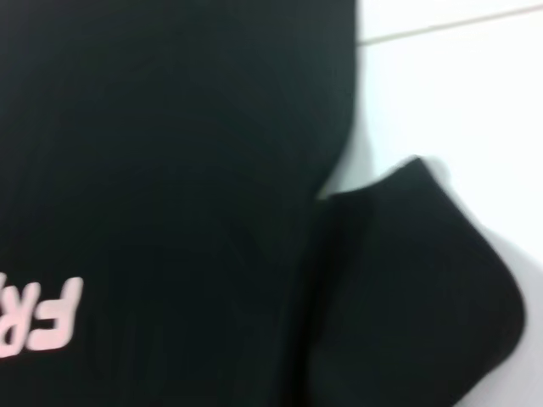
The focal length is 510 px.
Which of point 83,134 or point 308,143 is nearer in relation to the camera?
point 308,143

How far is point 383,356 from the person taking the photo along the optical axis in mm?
237

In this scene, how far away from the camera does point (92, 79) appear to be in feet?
1.463

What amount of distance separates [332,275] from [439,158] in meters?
0.086

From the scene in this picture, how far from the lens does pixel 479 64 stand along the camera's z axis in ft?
0.968

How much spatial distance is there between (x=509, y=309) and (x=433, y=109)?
4.77 inches

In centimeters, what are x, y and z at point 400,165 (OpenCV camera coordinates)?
(6.9, -2.1, 28.4)

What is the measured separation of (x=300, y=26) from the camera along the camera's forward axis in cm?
36.9

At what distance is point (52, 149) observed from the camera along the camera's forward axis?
1.390 ft

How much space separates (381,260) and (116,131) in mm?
241

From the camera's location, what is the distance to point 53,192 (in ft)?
1.303

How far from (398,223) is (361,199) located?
26 mm

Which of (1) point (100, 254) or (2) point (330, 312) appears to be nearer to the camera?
(2) point (330, 312)

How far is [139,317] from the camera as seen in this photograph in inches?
12.20

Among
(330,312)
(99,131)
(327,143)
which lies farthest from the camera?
(99,131)

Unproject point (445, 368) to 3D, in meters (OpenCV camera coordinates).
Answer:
(0.073, 0.071, 0.225)

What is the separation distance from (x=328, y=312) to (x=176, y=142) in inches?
6.92

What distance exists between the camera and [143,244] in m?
0.336

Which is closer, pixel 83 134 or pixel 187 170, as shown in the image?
pixel 187 170

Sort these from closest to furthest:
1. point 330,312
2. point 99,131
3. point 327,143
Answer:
point 330,312, point 327,143, point 99,131

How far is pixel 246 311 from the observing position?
0.282 metres

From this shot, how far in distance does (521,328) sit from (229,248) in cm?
16.0

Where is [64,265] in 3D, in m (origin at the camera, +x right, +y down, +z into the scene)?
(-0.145, 0.042, 0.356)
